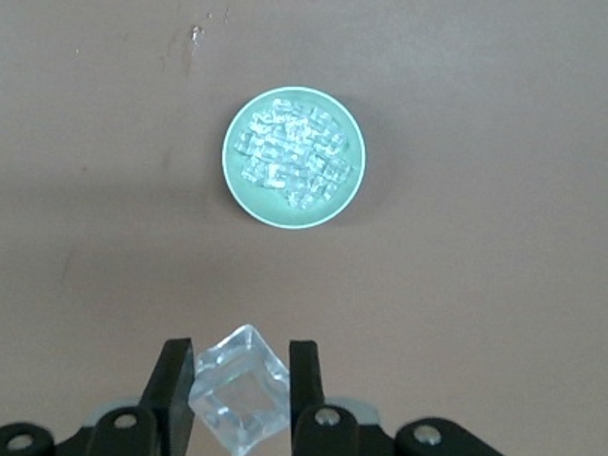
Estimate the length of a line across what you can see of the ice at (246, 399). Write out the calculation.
True size ≈ 3.2 cm
Edges: (211, 348), (271, 436)
Size in pixels = √((271 - 211)² + (436 - 348)²) = 107 px
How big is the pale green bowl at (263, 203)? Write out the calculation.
True size ≈ 13.6 cm
Edges: (222, 158), (364, 158)
Size in pixels = 364 - 222 = 142 px
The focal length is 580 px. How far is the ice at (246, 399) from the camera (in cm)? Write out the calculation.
Distance = focal length × true size / size in pixels = 580 × 3.2 / 107 = 17.3 cm
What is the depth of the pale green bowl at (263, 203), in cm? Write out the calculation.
Distance = focal length × true size / size in pixels = 580 × 13.6 / 142 = 55.5 cm
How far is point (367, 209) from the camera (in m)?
0.603
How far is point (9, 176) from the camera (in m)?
0.612
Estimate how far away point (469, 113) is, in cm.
59.0
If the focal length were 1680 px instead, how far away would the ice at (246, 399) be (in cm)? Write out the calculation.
Distance = focal length × true size / size in pixels = 1680 × 3.2 / 107 = 50.2 cm
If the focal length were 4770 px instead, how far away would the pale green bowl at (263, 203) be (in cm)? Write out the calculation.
Distance = focal length × true size / size in pixels = 4770 × 13.6 / 142 = 456.8 cm
